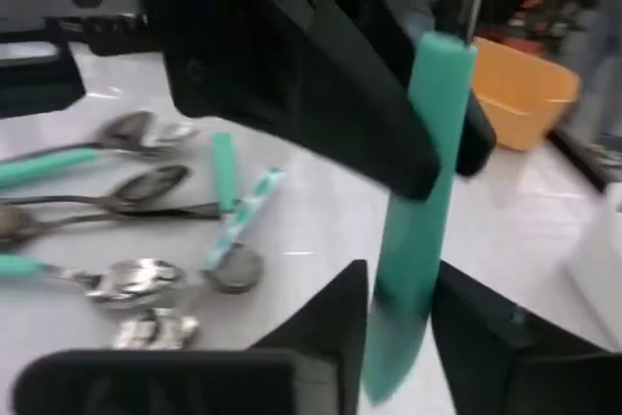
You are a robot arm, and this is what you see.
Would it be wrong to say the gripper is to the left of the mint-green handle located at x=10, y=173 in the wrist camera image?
Yes.
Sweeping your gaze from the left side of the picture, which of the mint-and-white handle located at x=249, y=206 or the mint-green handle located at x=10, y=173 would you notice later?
The mint-and-white handle.
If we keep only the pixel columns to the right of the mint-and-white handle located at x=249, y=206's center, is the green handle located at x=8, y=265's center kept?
No.
